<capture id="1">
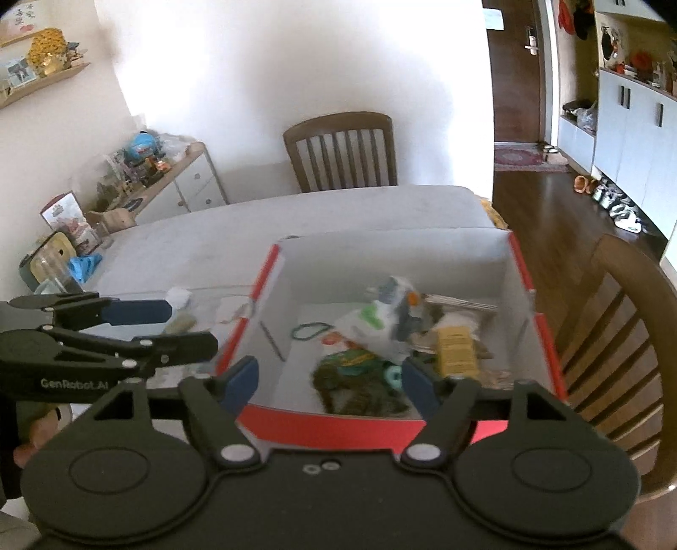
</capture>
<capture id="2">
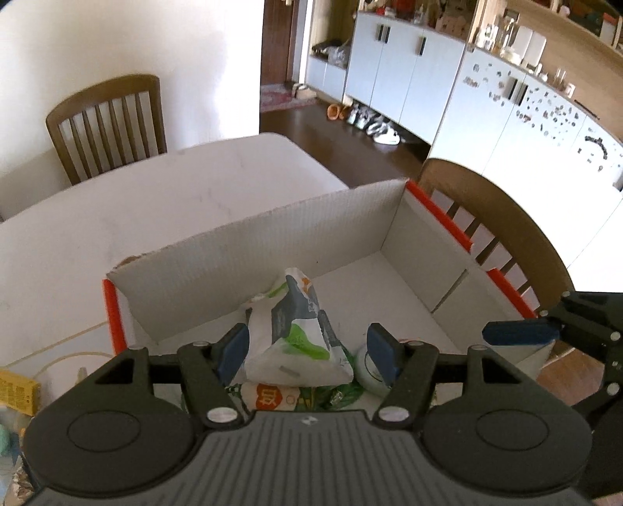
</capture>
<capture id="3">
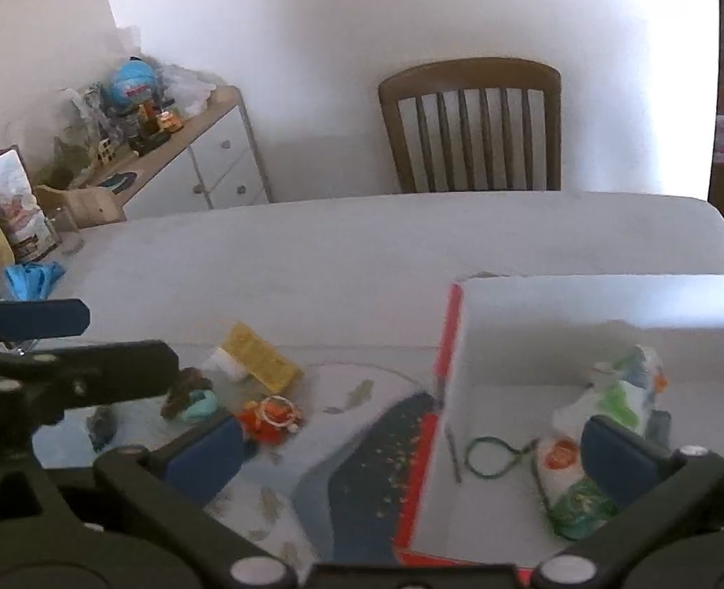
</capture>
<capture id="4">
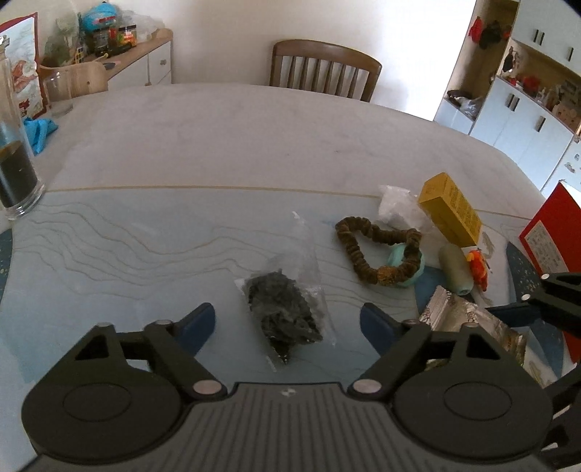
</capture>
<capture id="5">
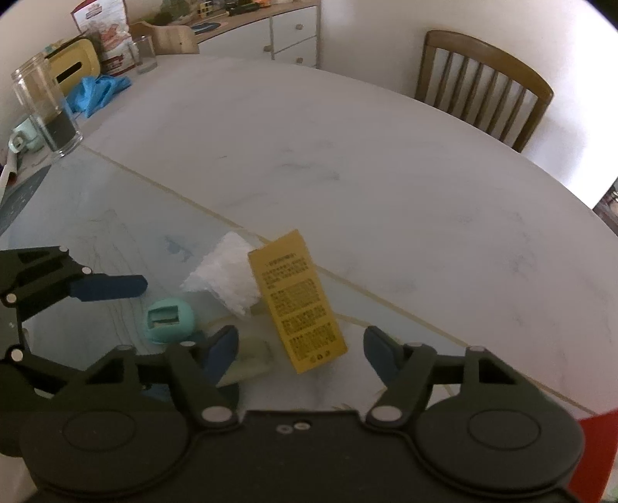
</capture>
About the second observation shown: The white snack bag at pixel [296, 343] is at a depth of 18cm.
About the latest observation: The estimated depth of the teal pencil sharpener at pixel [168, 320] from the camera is 17cm.
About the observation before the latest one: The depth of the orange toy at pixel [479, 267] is 20cm.
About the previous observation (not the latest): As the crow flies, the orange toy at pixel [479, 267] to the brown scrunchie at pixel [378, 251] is 10cm.
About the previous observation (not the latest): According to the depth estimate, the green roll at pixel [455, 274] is 20cm from the camera.
